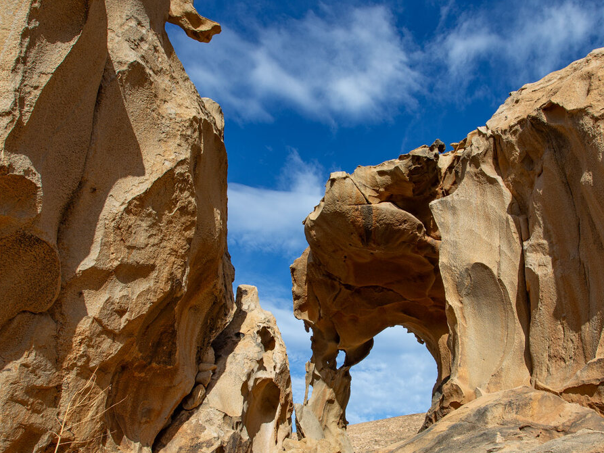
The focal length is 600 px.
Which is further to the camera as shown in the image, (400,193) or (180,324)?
(400,193)

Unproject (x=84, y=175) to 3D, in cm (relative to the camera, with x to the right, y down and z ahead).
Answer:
(-187, -44, 531)

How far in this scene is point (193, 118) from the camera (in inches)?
237

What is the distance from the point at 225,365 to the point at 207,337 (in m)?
0.50

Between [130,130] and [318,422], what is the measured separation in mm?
8166

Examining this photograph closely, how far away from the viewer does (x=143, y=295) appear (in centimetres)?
552

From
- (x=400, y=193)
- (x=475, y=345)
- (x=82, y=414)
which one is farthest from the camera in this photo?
(x=400, y=193)

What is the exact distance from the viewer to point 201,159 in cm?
645

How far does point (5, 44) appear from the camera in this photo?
4.25 m

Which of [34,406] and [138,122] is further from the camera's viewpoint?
[138,122]

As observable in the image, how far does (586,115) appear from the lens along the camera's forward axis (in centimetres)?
502

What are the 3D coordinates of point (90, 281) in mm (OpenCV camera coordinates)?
(-1781, 467, 5193)

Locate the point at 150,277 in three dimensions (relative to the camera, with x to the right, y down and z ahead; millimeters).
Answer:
(-1384, 470, 5607)

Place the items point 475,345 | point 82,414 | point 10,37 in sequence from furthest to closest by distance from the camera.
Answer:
point 475,345, point 82,414, point 10,37

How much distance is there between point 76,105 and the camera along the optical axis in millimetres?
5111

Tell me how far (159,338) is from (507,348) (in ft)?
11.6

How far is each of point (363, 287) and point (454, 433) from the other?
22.1 ft

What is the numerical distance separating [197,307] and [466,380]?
317 centimetres

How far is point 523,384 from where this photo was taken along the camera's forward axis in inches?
218

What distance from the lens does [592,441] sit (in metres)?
3.19

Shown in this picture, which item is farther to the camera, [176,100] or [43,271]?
[176,100]

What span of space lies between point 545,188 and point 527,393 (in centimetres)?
201

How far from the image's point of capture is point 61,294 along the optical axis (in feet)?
16.6
